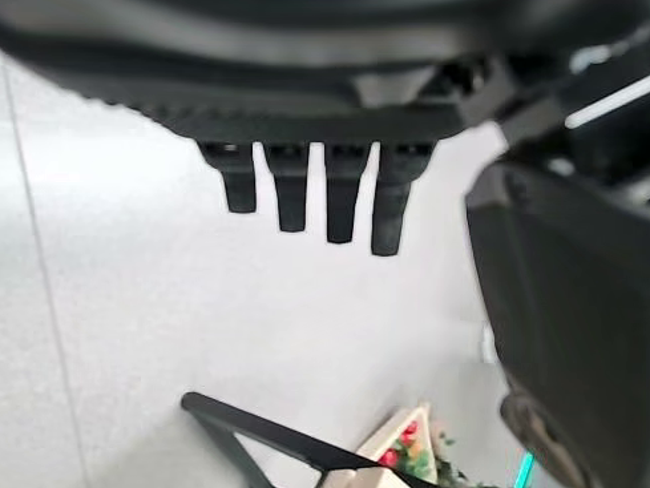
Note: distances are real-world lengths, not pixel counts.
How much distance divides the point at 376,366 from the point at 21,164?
0.998m

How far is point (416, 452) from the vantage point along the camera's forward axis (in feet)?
3.837

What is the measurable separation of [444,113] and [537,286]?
1.44 inches

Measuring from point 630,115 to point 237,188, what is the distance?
0.094m

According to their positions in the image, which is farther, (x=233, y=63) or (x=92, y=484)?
(x=92, y=484)

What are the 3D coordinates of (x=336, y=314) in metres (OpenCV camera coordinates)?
(0.035, 0.179, 1.035)

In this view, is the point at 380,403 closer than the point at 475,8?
No

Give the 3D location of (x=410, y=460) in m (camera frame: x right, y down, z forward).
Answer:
(0.250, 0.626, 1.145)

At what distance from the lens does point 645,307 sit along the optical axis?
0.063 metres

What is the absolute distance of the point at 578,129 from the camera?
70 millimetres

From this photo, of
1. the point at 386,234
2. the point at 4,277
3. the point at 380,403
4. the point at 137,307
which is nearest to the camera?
the point at 386,234

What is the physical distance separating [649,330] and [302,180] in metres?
0.090

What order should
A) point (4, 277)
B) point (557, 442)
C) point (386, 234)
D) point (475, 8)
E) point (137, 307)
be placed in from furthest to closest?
point (137, 307)
point (4, 277)
point (386, 234)
point (557, 442)
point (475, 8)

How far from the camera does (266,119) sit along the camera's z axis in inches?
3.07

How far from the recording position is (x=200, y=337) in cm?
68.6

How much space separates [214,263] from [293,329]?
266 mm

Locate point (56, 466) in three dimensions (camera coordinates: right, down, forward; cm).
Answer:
(-34.5, 28.6, 49.7)

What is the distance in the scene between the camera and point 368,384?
3.804ft

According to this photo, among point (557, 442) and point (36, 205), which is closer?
point (557, 442)

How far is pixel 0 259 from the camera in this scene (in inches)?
18.17

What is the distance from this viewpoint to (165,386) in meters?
0.627

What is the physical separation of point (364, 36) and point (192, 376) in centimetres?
70.5

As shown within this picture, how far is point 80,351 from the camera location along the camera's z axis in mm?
528
